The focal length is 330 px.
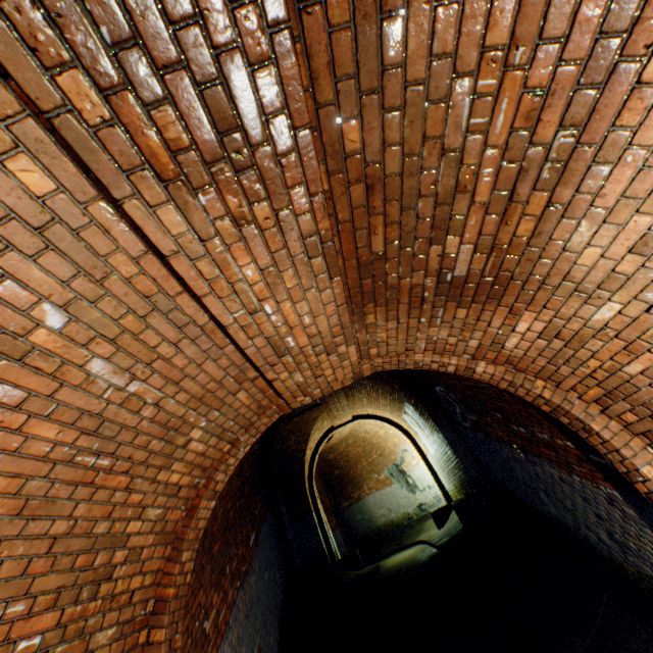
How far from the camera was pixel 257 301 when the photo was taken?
1.97 metres

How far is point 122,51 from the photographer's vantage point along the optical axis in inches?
37.0

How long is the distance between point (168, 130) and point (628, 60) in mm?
1640

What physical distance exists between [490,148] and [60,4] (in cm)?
160

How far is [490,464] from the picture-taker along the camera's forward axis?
6410 mm

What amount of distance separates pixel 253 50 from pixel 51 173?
2.72 feet

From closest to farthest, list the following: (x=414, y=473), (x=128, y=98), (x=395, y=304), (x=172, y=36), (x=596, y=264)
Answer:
(x=172, y=36) → (x=128, y=98) → (x=596, y=264) → (x=395, y=304) → (x=414, y=473)

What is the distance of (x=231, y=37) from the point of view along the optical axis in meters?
1.01

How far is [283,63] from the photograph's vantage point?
3.65 feet

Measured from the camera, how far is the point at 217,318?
1950 millimetres

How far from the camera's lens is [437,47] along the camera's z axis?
4.00ft

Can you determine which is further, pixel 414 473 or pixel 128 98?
pixel 414 473

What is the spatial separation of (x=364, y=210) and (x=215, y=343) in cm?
131

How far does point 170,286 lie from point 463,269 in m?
1.85

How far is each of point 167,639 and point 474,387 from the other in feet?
14.7

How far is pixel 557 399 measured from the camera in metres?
2.96

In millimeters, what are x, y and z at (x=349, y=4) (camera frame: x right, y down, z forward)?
(78, -1096, 1111)

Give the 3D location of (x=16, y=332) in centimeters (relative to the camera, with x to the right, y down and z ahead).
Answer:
(-130, 2, 137)

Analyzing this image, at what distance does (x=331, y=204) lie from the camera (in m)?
1.76

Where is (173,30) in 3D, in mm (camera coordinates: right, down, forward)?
(-443, -860, 947)

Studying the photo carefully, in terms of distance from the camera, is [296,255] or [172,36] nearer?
[172,36]

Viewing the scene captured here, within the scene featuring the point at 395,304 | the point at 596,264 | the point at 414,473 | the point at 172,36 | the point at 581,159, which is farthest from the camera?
the point at 414,473

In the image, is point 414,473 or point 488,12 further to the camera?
point 414,473
